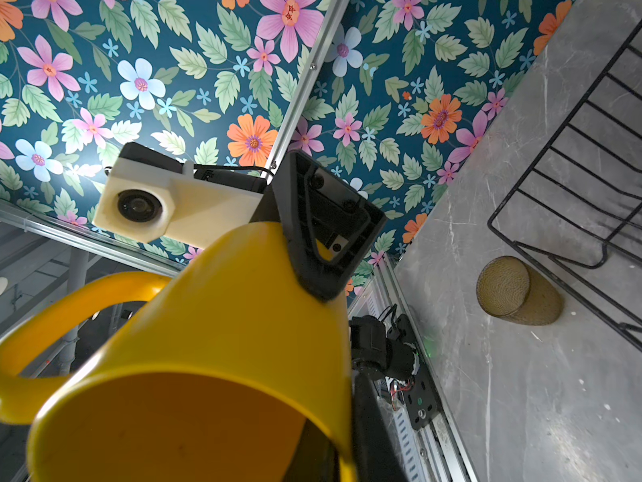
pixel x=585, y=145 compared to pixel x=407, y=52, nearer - Pixel x=585, y=145.
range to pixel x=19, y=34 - 56 cm.
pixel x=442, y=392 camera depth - 44 cm.
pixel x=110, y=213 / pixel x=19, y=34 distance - 72 cm.
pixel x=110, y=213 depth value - 15 cm.
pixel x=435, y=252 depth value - 58 cm.
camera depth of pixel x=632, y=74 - 33 cm.
